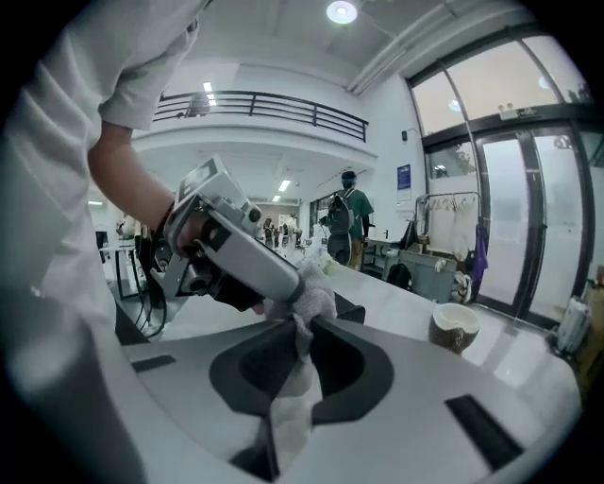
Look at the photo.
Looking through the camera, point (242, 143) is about 1.96 m away.
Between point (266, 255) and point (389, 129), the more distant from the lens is point (389, 129).
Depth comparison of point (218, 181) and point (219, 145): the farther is point (219, 145).
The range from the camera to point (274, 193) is 4.86 m.
